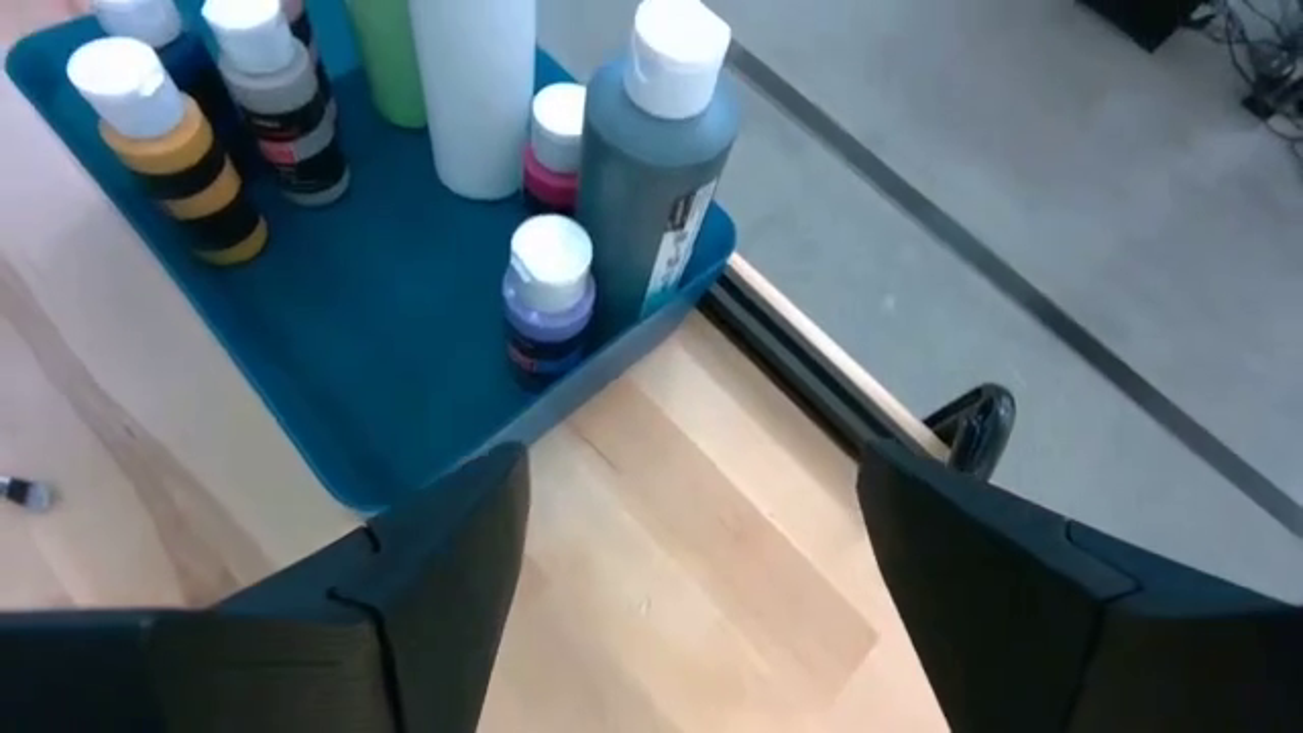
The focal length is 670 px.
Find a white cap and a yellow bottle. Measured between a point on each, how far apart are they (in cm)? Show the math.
White cap: at (119, 78), depth ≈ 22.2 cm
Yellow bottle: at (155, 131), depth ≈ 23.8 cm
Offset in the image plane ≈ 1.2 cm
Depth offset = 23.8 - 22.2 = 1.6 cm
Distance = √(offset in the image plane² + depth offset²) = √(1.2² + 1.6²) = 2.0 cm
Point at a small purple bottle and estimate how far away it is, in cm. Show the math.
Position in the image: (550, 282)
Opposite edges: (505, 302), (593, 302)
Apparent size = 593 - 505 = 88 px
Real size ≈ 3.1 cm
Distance from the camera = focal length · real size / apparent size = 670 · 3.1 / 88 = 23.6 cm
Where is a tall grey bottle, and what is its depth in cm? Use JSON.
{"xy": [662, 115], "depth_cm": 19.4}
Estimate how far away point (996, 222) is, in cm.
157.4
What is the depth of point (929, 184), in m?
1.596
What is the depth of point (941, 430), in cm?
32.6
